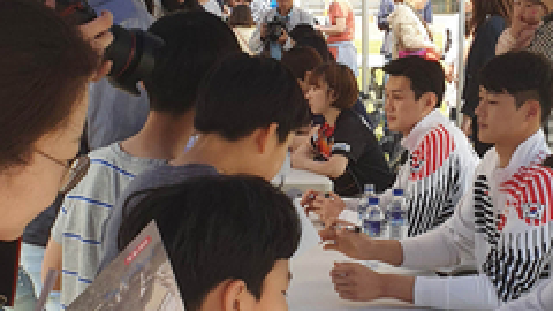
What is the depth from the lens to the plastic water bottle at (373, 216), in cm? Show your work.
Edges: (374, 193), (372, 237)
Actual span across the view ≈ 18.1 cm
Apparent span = √((374 − 372)² + (237 − 193)²) = 44 px
Focal length ≈ 1040 px
Depth = focal length × actual span / apparent span = 1040 × 18.1 / 44 = 427.8 cm
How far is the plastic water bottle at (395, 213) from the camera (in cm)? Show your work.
Edges: (395, 187), (398, 239)
Actual span across the view ≈ 22.0 cm
Apparent span = √((398 − 395)² + (239 − 187)²) = 52 px
Depth = focal length × actual span / apparent span = 1040 × 22.0 / 52 = 440.0 cm
